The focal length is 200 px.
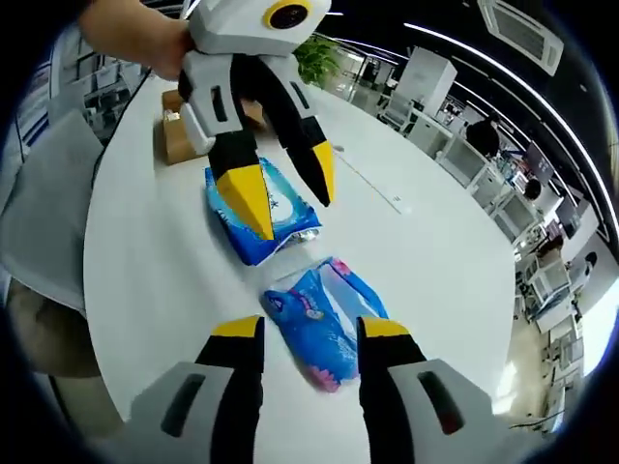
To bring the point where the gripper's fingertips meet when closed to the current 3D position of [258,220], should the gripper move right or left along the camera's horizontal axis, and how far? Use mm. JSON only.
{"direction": "left", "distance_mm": 41}

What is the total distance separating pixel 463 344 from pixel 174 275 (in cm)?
45.7

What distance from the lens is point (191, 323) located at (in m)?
0.175

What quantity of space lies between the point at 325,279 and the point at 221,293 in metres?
0.120

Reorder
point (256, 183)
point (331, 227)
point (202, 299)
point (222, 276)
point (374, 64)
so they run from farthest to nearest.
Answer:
point (374, 64), point (331, 227), point (222, 276), point (202, 299), point (256, 183)

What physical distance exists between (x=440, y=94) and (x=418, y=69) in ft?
2.869

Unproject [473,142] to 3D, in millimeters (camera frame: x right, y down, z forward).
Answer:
(1921, -1020, 1679)

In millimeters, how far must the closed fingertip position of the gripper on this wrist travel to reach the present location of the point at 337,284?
68

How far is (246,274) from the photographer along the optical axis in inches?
9.20

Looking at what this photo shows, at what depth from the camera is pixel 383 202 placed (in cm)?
41.6

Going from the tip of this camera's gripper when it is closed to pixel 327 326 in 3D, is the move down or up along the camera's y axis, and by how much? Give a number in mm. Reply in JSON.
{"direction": "down", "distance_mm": 32}

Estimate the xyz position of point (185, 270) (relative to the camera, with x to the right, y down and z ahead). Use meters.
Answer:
(-0.152, 0.050, 0.210)

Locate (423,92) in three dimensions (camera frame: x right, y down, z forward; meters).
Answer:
(2.847, -3.467, 3.736)

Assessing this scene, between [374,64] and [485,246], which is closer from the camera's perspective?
[485,246]

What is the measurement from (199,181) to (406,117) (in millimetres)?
3267

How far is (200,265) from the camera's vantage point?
0.221 meters

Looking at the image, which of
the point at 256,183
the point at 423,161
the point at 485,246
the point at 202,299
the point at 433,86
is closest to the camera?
the point at 256,183

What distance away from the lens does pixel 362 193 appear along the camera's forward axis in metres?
0.412

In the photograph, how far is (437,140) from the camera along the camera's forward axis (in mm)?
2453

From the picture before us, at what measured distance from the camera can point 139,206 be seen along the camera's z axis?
239 millimetres

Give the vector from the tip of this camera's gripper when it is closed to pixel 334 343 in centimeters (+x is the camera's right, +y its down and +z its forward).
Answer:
(0.9, 4.6, 3.1)

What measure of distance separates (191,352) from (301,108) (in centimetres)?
24.7

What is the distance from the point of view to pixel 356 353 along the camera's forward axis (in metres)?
0.155

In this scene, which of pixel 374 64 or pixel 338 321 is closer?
pixel 338 321

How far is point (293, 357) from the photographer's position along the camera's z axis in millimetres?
186

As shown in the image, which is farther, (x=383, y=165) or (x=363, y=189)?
(x=383, y=165)

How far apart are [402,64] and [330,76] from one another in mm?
5572
